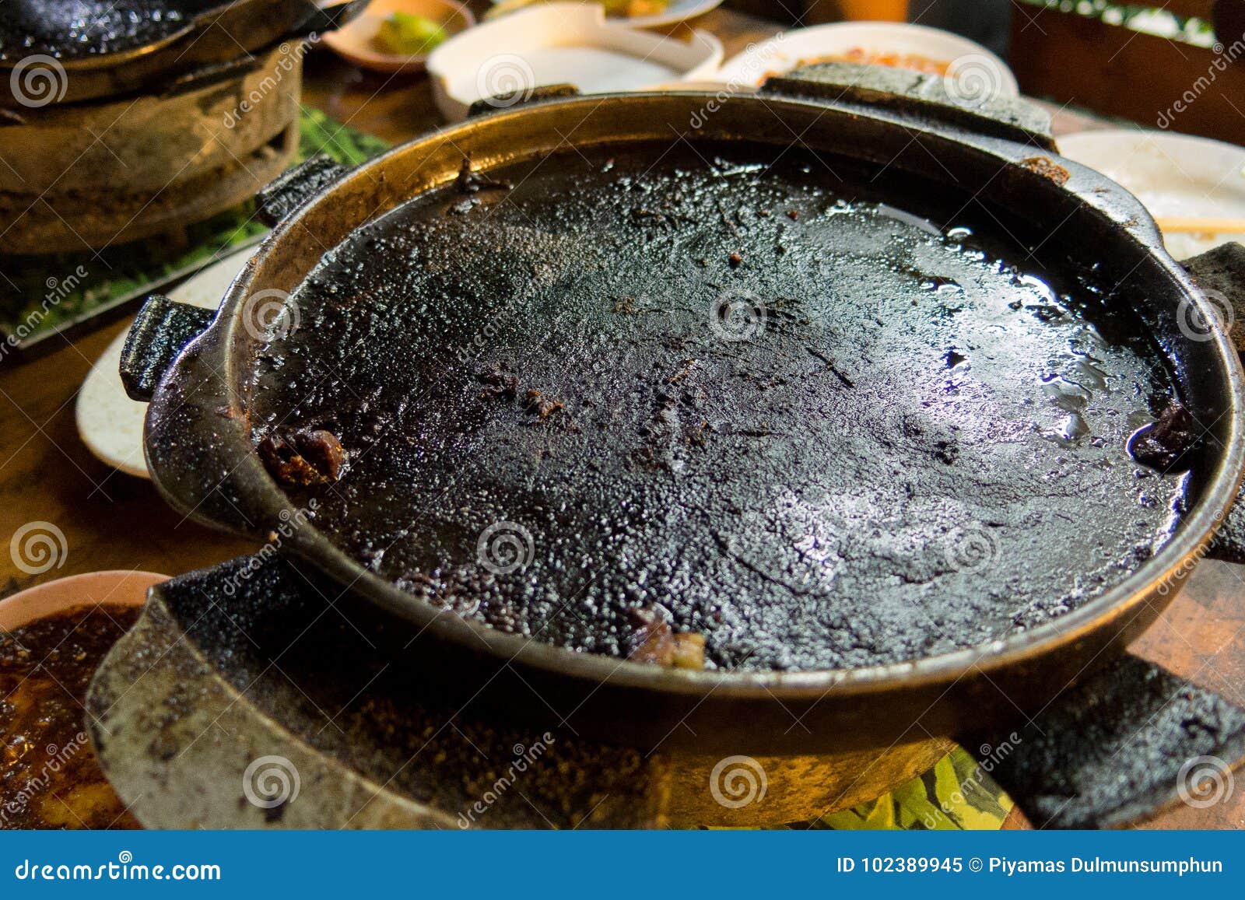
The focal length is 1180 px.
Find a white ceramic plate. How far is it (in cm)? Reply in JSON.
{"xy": [871, 43], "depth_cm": 80.6}
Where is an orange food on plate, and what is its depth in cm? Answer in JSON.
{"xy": [884, 60], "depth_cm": 75.6}
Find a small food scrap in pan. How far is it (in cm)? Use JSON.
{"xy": [303, 456], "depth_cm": 37.7}
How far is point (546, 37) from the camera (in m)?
0.831
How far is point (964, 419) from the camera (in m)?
0.390
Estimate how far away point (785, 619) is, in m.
0.343
